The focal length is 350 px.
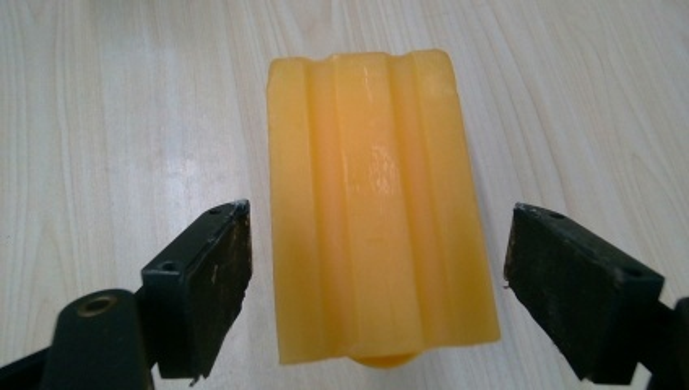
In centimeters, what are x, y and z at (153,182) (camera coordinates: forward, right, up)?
(21.0, -11.4, 0.7)

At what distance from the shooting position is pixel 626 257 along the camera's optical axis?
0.067 m

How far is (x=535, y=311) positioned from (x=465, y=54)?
19.5cm

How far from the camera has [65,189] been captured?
0.683 ft

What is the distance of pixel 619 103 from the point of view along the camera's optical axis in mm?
228

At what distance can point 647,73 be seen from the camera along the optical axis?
233mm

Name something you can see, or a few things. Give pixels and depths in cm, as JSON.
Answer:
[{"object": "ridged yellow plastic toy", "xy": [377, 202], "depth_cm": 11.9}]

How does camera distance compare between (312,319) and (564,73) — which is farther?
(564,73)

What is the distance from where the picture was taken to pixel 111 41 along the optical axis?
0.233 m

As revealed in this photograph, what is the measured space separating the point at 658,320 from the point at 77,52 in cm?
30.8

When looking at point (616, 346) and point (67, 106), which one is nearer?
point (616, 346)

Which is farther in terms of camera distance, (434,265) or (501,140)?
(501,140)

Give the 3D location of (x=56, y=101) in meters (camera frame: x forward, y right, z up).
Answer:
(0.221, -0.182, 0.059)

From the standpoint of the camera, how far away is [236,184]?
0.211 metres

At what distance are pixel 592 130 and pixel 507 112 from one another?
55 mm

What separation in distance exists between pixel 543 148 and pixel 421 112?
133 millimetres

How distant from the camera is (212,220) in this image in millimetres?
83

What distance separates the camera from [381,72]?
0.130 metres
